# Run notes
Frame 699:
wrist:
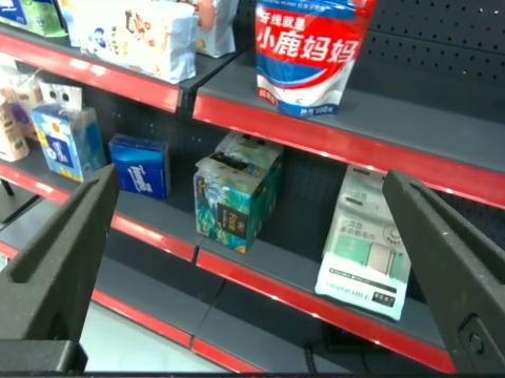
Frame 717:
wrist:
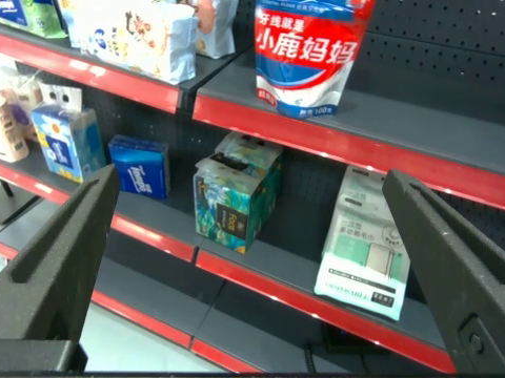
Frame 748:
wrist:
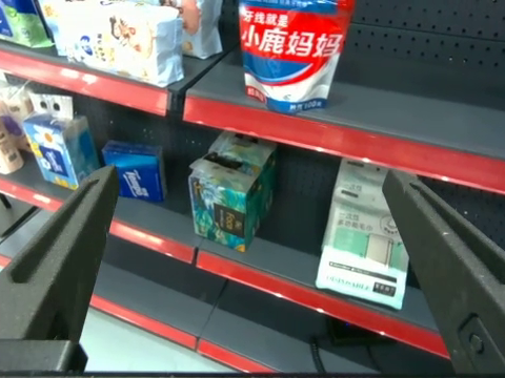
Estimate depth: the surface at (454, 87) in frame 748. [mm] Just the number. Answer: 605
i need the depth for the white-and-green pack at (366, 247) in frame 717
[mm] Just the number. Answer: 747
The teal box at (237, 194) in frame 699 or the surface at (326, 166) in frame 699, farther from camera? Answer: surface at (326, 166) in frame 699
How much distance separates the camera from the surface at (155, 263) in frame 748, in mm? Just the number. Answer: 1140
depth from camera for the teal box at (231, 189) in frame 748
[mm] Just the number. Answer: 679
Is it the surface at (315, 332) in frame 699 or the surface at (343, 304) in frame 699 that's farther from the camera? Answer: surface at (315, 332) in frame 699
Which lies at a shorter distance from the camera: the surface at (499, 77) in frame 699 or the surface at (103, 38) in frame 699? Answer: surface at (103, 38) in frame 699
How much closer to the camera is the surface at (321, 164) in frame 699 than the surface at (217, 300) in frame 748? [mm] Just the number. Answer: 205
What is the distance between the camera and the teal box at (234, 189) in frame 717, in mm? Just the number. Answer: 680
